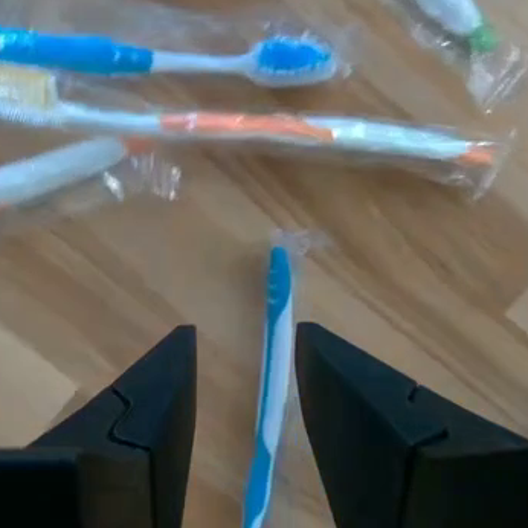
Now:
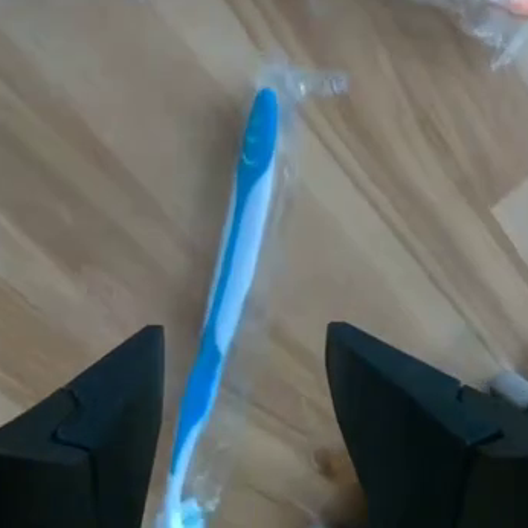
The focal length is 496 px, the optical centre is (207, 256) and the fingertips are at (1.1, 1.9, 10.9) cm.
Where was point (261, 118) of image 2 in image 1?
[277, 268]
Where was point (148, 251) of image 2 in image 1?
[206, 374]
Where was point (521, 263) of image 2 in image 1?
out of view
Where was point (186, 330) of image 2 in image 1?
[242, 437]
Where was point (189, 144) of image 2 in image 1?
[228, 292]
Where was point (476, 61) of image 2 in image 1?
[459, 198]
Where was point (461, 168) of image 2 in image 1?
[466, 282]
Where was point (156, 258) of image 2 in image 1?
[213, 379]
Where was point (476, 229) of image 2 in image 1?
[495, 332]
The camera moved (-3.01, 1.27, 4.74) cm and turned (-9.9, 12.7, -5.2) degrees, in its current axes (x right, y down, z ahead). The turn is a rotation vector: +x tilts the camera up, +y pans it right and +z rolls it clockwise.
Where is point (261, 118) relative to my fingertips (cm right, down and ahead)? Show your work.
Match in image 1: (277, 268)
Lens distortion: small
With the camera's turn undone = (277, 268) rotated by (9.9, -12.7, 5.2) degrees = (169, 183)
Shift in x = 169 - 261 = -92 px
Pixels from centre = 169 - 207 = -38 px
Depth = (focal length * move right - pixels from centre * move ahead) / shift = (496 * (-3.01) - (-38) * 4.74) / (-92) = (-1492.96 - (-180.12)) / (-92) = -1312.84 / (-92) = 14.3 cm
Right of the camera = (x - centre x) * depth / focal length = (261 - 207) * 14.3 / 496 = 1.6 cm
Down from the camera = (y - centre y) * depth / focal length = (118 - 256) * 14.3 / 496 = -4.0 cm
Offset = (right, down, depth) - fingertips = (1.6, -4.0, 14.3) - (1.1, 1.9, 10.9) = (0.5, -5.9, 3.4) cm
Between the fingers? no
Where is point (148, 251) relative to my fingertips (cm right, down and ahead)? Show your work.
Match in image 1: (206, 374)
Lens distortion: small
With the camera's turn undone = (206, 374) rotated by (9.9, -12.7, 5.2) degrees = (89, 282)
Shift in x = 89 - 148 = -59 px
Pixels from centre = 89 - 207 = -118 px
Depth = (focal length * move right - pixels from centre * move ahead) / shift = (496 * (-3.01) - (-118) * 4.74) / (-59) = (-1492.96 - (-559.32)) / (-59) = -933.64 / (-59) = 15.8 cm
Right of the camera = (x - centre x) * depth / focal length = (148 - 207) * 15.8 / 496 = -1.9 cm
Down from the camera = (y - centre y) * depth / focal length = (251 - 256) * 15.8 / 496 = -0.2 cm
Offset = (right, down, depth) - fingertips = (-1.9, -0.2, 15.8) - (1.1, 1.9, 10.9) = (-3.0, -2.1, 4.9) cm
Between the fingers? no
